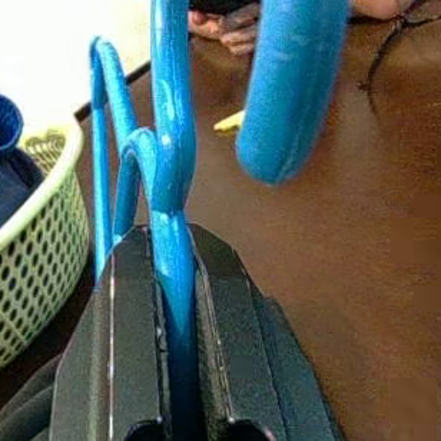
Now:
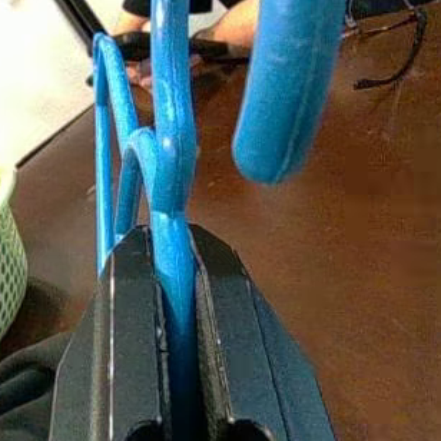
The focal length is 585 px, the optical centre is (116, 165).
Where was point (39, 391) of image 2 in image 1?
hidden
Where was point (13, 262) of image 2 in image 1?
[75, 231]
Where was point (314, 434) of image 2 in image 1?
on the gripper
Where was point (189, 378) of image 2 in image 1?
on the gripper
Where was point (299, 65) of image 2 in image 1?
on the gripper
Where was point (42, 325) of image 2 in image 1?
hidden
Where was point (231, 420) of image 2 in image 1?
on the gripper
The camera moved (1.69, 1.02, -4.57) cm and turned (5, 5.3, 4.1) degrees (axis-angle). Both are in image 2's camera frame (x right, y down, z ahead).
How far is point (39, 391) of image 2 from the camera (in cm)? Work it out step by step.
Match in image 1: hidden, so can't triangulate
Depth by eye ~ 27.3 cm
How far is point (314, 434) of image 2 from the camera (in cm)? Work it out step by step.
Match in image 1: it moves with the camera, so can't triangulate
Depth by eye ~ 6.4 cm
